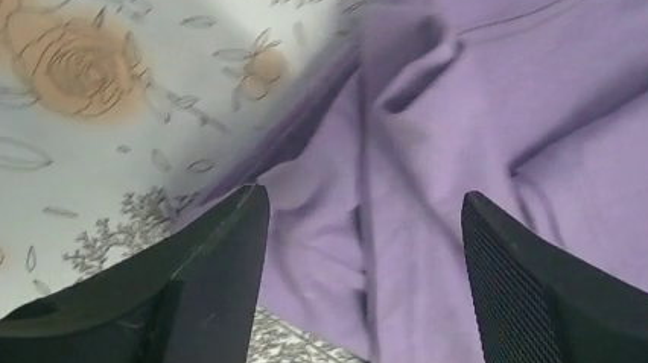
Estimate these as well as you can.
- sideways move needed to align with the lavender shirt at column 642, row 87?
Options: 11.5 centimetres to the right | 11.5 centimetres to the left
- 11.5 centimetres to the right
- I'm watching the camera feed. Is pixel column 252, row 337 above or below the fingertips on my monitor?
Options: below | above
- below
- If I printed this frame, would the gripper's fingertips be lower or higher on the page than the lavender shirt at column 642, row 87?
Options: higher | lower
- lower
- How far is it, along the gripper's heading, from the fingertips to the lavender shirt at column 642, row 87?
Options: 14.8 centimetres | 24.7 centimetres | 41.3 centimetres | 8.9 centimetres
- 8.9 centimetres
